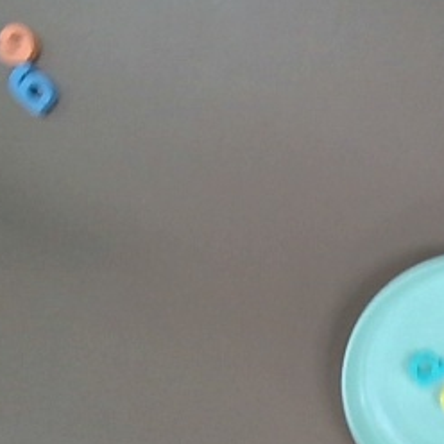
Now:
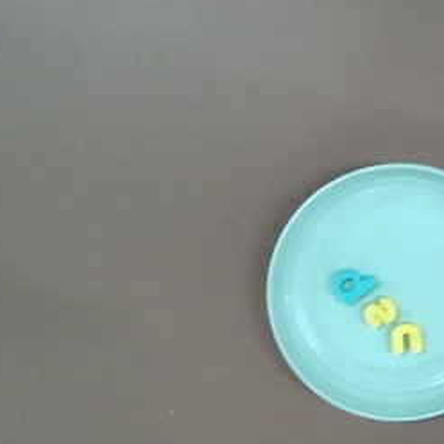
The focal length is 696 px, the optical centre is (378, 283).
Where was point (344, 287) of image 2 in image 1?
[420, 369]
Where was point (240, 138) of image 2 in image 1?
[323, 211]
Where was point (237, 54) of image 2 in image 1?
[325, 125]
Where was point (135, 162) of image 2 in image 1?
[212, 228]
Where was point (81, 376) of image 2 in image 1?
[144, 437]
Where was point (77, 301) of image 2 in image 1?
[145, 363]
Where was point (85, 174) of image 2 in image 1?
[159, 237]
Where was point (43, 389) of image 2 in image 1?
out of view
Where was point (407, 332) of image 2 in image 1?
out of view
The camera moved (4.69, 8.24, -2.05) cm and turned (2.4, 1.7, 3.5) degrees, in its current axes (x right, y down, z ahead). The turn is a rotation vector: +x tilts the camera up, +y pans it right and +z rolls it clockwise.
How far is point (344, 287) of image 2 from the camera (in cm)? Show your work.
Same point in image 1: (420, 369)
Lens distortion: small
Corrected for the turn = (420, 369) rotated by (-2.4, -1.7, -3.5) degrees = (406, 396)
Shift in y = 396 - 287 = 109 px
Pixels from centre = 396 - 283 = 113 px
Depth = (focal length * move down - pixels from centre * move ahead) / shift = (696 * 8.24 - 113 * (-2.05)) / 109 = (5735.04 - (-231.65)) / 109 = 5966.69 / 109 = 54.7 cm
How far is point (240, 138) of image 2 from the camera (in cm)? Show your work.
Same point in image 1: (323, 211)
Lens distortion: small
Corrected for the turn = (323, 211) rotated by (-2.4, -1.7, -3.5) degrees = (299, 244)
Shift in y = 244 - 138 = 106 px
Pixels from centre = 244 - 283 = -39 px
Depth = (focal length * move down - pixels from centre * move ahead) / shift = (696 * 8.24 - (-39) * (-2.05)) / 106 = (5735.04 - 79.95) / 106 = 5655.09 / 106 = 53.3 cm
